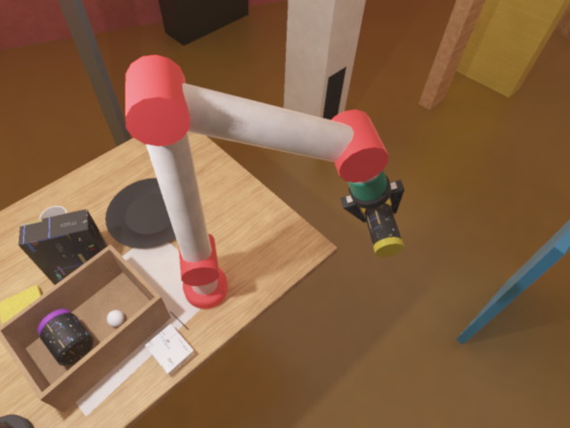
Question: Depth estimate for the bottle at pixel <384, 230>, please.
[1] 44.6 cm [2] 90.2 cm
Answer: 2

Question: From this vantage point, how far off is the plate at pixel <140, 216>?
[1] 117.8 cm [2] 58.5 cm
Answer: 1

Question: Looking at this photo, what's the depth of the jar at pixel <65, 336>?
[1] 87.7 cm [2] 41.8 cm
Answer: 1

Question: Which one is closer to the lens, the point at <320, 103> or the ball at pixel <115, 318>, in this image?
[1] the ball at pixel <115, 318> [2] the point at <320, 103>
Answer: 1

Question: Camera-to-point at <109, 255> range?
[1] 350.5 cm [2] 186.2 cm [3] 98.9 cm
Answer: 3

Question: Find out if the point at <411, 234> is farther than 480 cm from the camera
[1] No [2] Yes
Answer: 1

